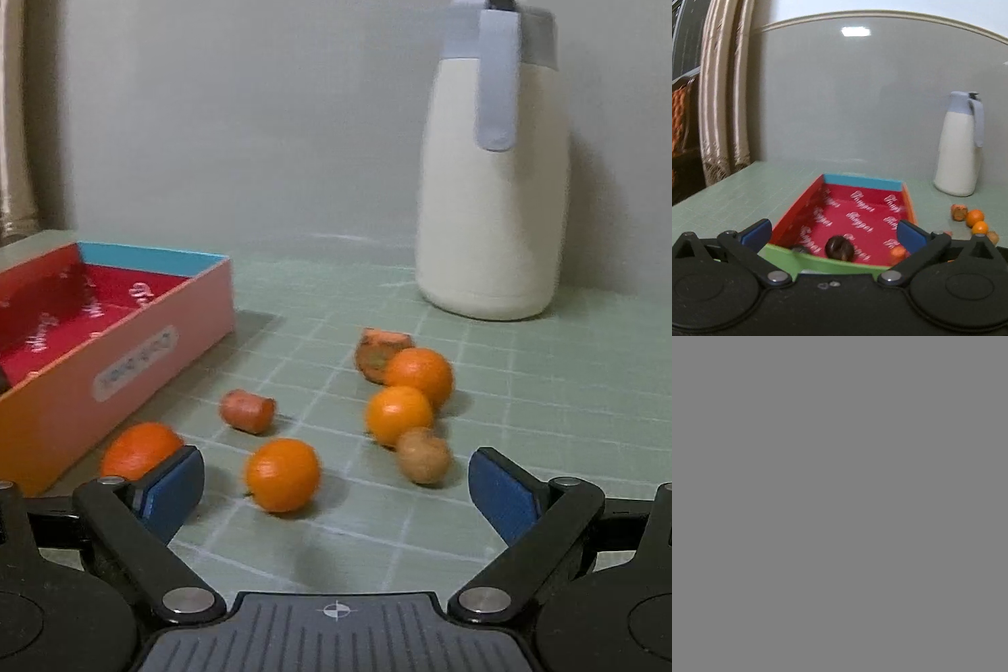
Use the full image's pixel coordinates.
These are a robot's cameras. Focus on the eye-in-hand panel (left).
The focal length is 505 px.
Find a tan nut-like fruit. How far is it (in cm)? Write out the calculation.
Location: (422, 457)
Edge pixels: (404, 476), (440, 439)
Apparent size = sqrt((440 - 404)^2 + (476 - 439)^2) = 52 px
True size ≈ 2.4 cm
Distance = focal length * true size / apparent size = 505 * 2.4 / 52 = 23.3 cm
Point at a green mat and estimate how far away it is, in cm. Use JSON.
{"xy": [642, 407], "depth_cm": 27.9}
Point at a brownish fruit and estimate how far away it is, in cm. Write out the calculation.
Location: (377, 351)
Edge pixels: (361, 373), (394, 332)
Apparent size = sqrt((394 - 361)^2 + (373 - 332)^2) = 53 px
True size ≈ 3.2 cm
Distance = focal length * true size / apparent size = 505 * 3.2 / 53 = 30.5 cm
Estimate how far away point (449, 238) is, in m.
0.389
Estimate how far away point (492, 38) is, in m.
0.282
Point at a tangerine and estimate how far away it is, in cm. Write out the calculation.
Location: (284, 475)
Edge pixels: (243, 476), (320, 476)
Apparent size = 320 - 243 = 77 px
True size ≈ 3.3 cm
Distance = focal length * true size / apparent size = 505 * 3.3 / 77 = 21.6 cm
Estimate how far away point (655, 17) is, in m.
0.357
